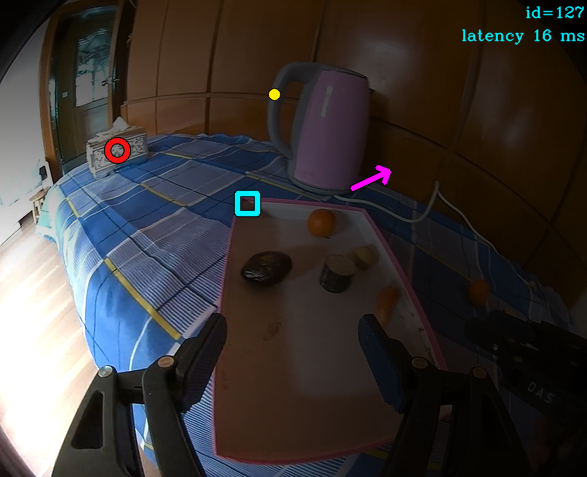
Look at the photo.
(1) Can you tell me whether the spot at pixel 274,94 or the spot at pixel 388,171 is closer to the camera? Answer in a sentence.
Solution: The spot at pixel 274,94 and the spot at pixel 388,171 differ in depth, and the closer of them is the spot at pixel 274,94.
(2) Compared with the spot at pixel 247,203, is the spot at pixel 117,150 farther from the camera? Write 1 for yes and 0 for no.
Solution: 1
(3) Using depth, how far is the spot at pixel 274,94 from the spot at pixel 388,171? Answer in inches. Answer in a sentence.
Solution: From the spot at pixel 274,94 to the spot at pixel 388,171 it is 13.4 in.
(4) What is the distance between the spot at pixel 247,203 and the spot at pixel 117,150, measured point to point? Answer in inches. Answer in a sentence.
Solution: In the real scene, the spot at pixel 247,203 and the spot at pixel 117,150 are separated by 16.8 in, point to point.
